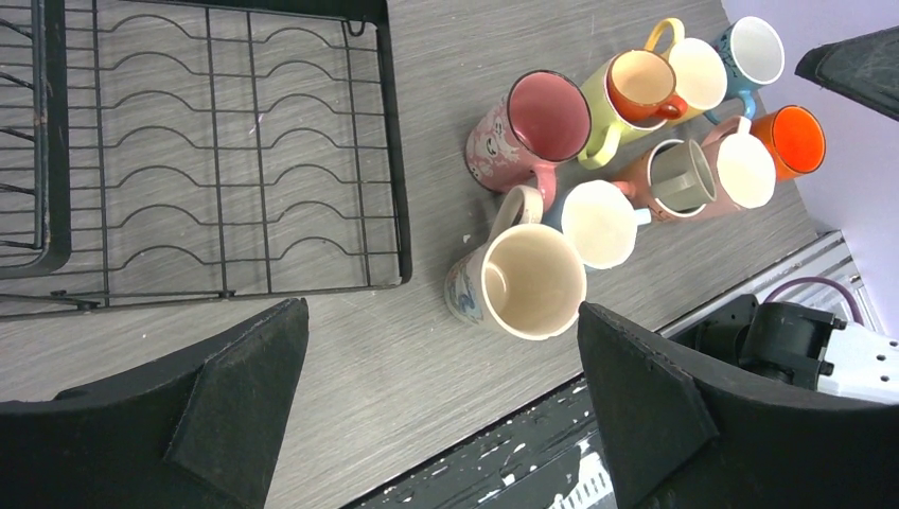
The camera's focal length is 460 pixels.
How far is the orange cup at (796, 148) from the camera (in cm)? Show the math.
Real span ≈ 8.4 cm
Edges: (776, 112), (810, 172)
Apparent span = √((810 − 776)² + (172 − 112)²) = 69 px
Distance from the camera = focal length × real span ÷ apparent span = 460 × 8.4 ÷ 69 = 56.0 cm
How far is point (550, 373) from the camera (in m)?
0.509
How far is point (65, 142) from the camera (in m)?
0.195
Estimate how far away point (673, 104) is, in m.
0.438
